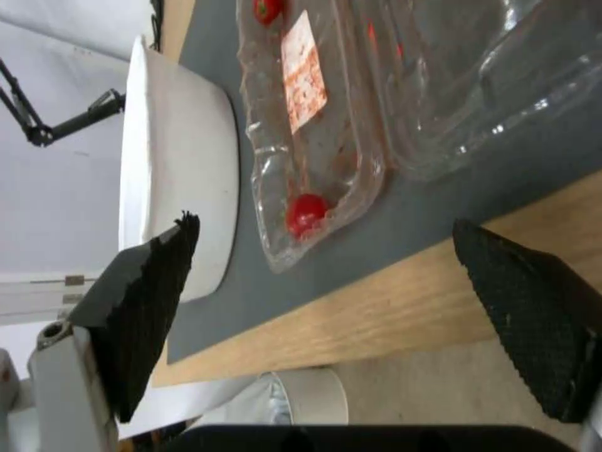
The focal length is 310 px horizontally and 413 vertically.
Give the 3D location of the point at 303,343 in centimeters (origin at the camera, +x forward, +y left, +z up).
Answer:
(22.4, -0.1, -6.6)

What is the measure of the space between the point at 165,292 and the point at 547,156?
13.9 centimetres

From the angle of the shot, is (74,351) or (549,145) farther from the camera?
(549,145)

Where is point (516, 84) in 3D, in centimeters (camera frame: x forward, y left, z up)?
(11.8, -8.4, 4.1)

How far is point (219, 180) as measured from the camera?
0.299 meters

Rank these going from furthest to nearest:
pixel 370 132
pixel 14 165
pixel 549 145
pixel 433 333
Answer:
pixel 14 165 > pixel 370 132 > pixel 433 333 > pixel 549 145

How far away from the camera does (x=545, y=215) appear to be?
0.361ft

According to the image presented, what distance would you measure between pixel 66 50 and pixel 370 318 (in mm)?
995

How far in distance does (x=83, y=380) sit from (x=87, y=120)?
2.802 ft

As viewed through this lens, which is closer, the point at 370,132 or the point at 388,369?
the point at 370,132

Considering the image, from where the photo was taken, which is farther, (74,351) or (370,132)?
(370,132)

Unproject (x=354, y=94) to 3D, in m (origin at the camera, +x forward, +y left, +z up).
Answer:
(0.181, -0.031, 0.058)

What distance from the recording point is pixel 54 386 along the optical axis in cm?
6.1

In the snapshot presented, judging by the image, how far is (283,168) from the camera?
233mm

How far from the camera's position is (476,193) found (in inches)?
5.11

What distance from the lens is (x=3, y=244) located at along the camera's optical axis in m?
0.814

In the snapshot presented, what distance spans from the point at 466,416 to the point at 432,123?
0.905 m

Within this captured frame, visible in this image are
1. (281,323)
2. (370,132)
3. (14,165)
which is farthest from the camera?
(14,165)

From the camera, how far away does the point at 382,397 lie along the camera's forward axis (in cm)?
105.9

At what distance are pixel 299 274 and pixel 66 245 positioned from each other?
3.181 feet

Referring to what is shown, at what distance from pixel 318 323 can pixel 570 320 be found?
0.505 feet

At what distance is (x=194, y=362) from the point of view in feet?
1.349

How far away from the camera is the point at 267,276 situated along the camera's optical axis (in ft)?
0.858
